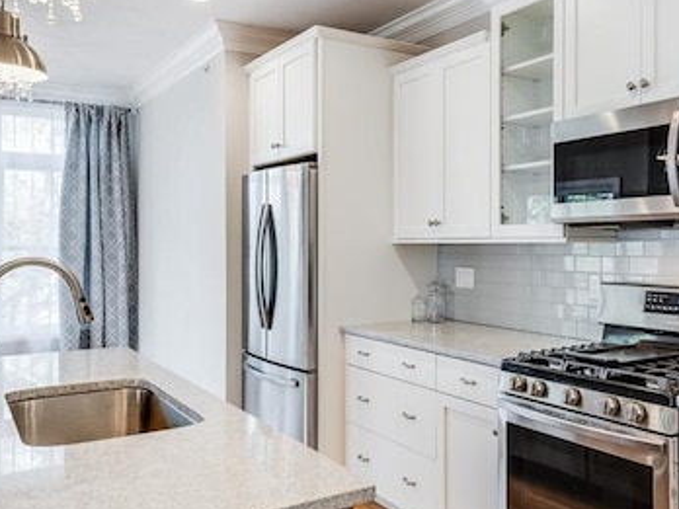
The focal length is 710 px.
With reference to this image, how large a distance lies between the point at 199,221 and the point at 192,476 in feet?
11.5

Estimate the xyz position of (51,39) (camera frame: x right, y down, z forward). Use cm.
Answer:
(-182, -138, 484)

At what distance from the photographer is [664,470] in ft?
6.27

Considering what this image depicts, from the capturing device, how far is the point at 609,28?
8.13 feet

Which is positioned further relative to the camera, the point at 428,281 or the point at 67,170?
the point at 67,170

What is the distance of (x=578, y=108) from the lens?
2.62 m

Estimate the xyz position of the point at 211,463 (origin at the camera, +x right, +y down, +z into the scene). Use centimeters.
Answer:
(-25, 41, 146)

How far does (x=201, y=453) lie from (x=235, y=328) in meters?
2.80

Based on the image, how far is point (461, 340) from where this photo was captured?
3.11m

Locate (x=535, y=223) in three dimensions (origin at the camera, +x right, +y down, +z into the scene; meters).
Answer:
(0.83, -0.13, 2.91)

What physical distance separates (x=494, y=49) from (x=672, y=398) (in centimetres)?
181

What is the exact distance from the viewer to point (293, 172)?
3.73 meters

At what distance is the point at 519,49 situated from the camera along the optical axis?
9.95 feet

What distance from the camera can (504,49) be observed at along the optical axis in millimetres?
3062

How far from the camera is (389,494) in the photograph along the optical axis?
340cm

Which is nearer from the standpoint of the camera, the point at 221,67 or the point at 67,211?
the point at 221,67

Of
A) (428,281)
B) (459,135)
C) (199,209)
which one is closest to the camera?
(459,135)

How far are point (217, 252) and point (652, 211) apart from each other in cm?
278

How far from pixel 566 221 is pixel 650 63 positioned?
661 mm

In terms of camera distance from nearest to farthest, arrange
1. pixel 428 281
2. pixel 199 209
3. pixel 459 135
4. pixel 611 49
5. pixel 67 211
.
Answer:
pixel 611 49 → pixel 459 135 → pixel 428 281 → pixel 199 209 → pixel 67 211

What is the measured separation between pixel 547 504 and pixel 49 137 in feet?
17.2

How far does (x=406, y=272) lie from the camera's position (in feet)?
13.0

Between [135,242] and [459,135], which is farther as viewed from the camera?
[135,242]
